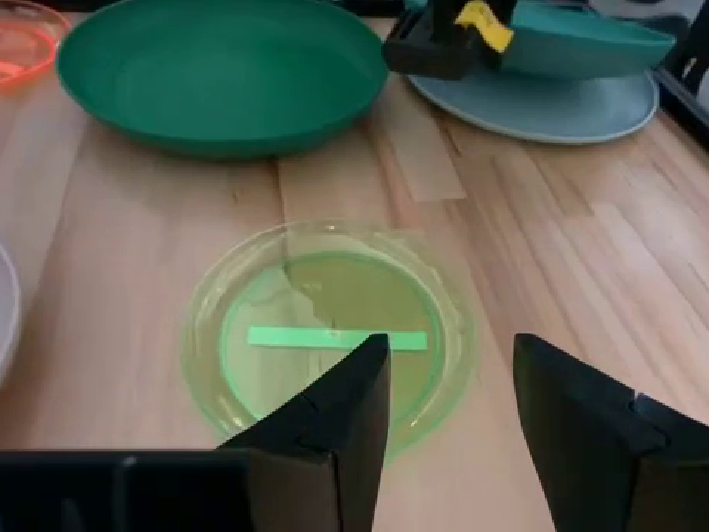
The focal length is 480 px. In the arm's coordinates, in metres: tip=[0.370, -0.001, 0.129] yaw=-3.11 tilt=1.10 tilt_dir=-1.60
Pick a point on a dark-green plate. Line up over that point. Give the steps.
Dark-green plate: at (225, 79)
Spot straight below the gripper: (402, 522)
Gap right in the picture ≈ -0.160 m
Gap up in the picture ≈ 0.335 m
Picture right, in the arm's axes = (cos(yaw), sin(yaw)) = (cos(-3.11), sin(-3.11)) = (-1.000, -0.032)
Picture up, in the arm's axes = (-sin(yaw), cos(yaw)) = (0.032, -1.000)
Move = gap right · picture right + gap up · picture up = -0.160 · (-1.000, -0.032) + 0.335 · (0.032, -1.000) = (0.171, -0.330) m
Target = tip + move = (0.370, -0.001) + (0.171, -0.330) = (0.541, -0.331) m
Length of the move = √(0.171² + (-0.330)²) = 0.372 m
Lined up already (within 0.02 m)? 0.372 ≥ 0.02, so no
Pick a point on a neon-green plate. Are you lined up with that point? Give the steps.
Neon-green plate: at (322, 282)
Spot straight below the gripper: (402, 522)
Gap right in the picture ≈ -0.051 m
Gap up in the picture ≈ 0.128 m
Picture right, in the arm's axes = (cos(yaw), sin(yaw)) = (cos(-3.11), sin(-3.11)) = (-1.000, -0.032)
Picture up, in the arm's axes = (-sin(yaw), cos(yaw)) = (0.032, -1.000)
Move = gap right · picture right + gap up · picture up = -0.051 · (-1.000, -0.032) + 0.128 · (0.032, -1.000) = (0.055, -0.126) m
Target = tip + move = (0.370, -0.001) + (0.055, -0.126) = (0.425, -0.127) m
Length of the move = √(0.055² + (-0.126)²) = 0.137 m
Lined up (within 0.02 m)? 0.137 ≥ 0.02, so no
